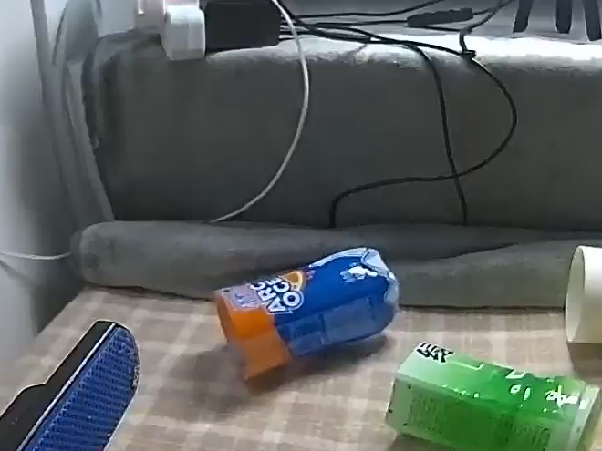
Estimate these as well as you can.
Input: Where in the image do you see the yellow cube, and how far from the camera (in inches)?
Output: This image doesn't seem to have a yellow cube in it.
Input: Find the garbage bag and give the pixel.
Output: I'd need a view that shows the garbage bag, and this one doesn't.
